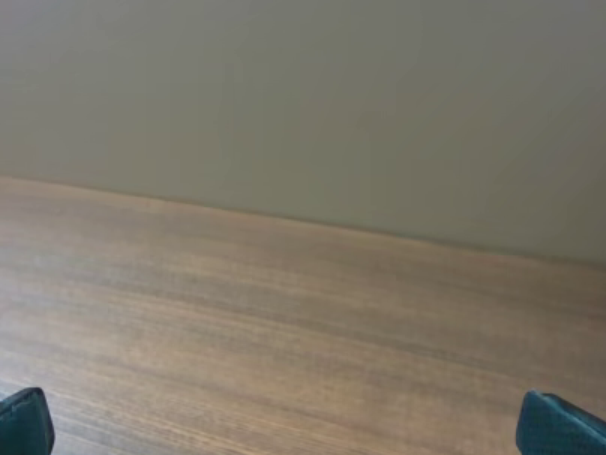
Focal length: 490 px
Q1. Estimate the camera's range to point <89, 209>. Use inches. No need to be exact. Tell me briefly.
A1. Looks like 26 in.

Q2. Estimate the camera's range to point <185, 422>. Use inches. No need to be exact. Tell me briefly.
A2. Looks like 13 in.

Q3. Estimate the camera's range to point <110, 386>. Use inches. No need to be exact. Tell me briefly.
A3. Looks like 14 in.

